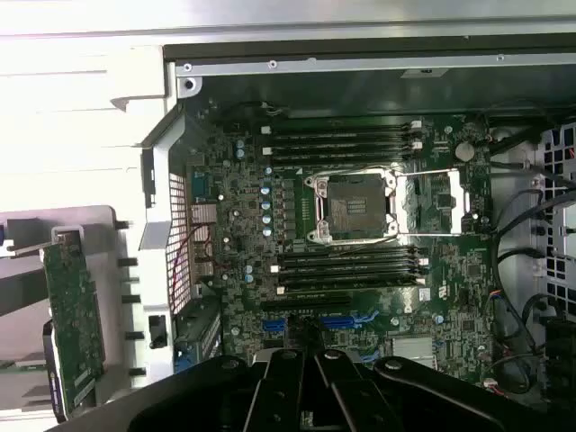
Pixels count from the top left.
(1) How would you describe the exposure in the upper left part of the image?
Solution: Very bright and overexposed.
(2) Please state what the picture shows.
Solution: The picture shows an overhead view of an open computer chassis containing a motherboard with a processor socket and memory slots, with a black gripper at the bottom edge and a separate circuit board lying at the left.
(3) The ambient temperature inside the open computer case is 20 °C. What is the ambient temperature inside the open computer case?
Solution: The ambient temperature inside the open computer case is 20 °C.
(4) What's the z-distance of the spot at pixel 75,315 from the camera? Give it in cm. Number only.
Solution: 31.6
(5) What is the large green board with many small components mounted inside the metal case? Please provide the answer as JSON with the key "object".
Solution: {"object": "motherboard"}
